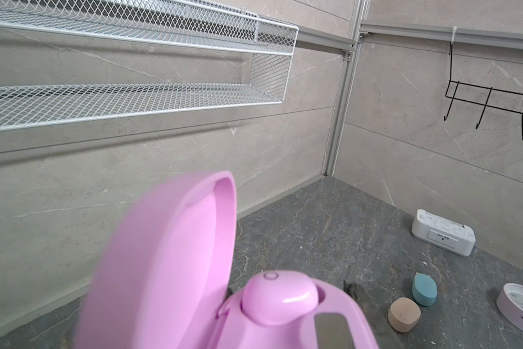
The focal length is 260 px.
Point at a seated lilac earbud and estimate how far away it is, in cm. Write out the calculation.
Pixel: (280, 294)
Opposite edges: (242, 298), (318, 298)
Size in the image = 318 - 242 = 76 px
Actual size ~ 2.1 cm
Depth = focal length * actual size / size in the image = 260 * 2.1 / 76 = 7.2 cm
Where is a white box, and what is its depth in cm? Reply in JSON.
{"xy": [438, 231], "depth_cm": 66.0}
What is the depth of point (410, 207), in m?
0.85
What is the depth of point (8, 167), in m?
0.32
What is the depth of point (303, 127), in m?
0.81
